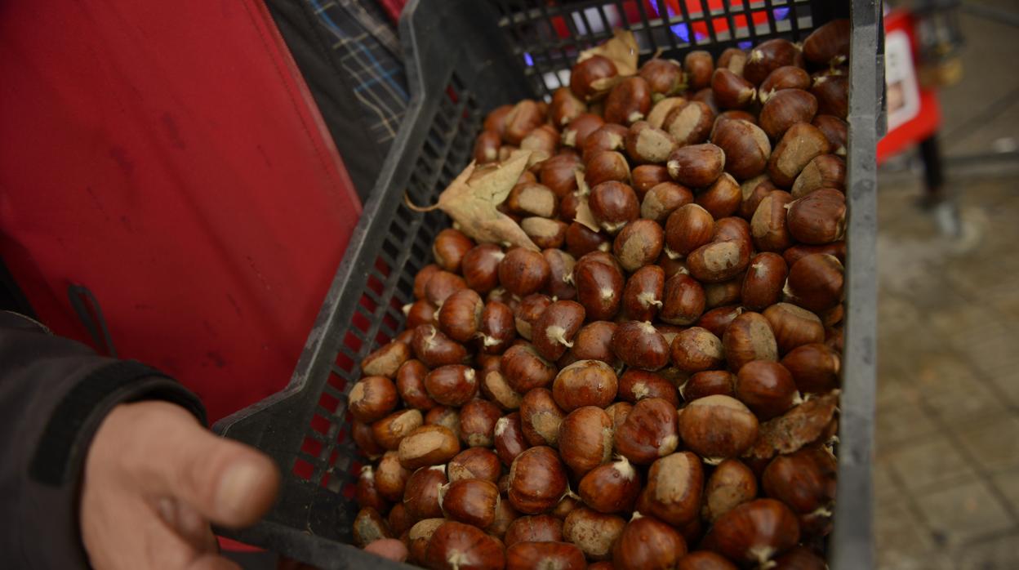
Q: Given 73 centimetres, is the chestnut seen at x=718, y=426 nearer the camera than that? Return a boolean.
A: True
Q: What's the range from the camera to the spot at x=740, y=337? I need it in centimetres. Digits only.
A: 35.6
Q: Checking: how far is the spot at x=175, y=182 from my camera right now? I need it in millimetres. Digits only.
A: 437
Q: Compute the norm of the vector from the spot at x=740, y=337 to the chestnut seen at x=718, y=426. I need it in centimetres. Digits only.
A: 4.2
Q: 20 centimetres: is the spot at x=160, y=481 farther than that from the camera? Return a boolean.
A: True
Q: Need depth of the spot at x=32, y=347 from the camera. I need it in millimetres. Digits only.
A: 294
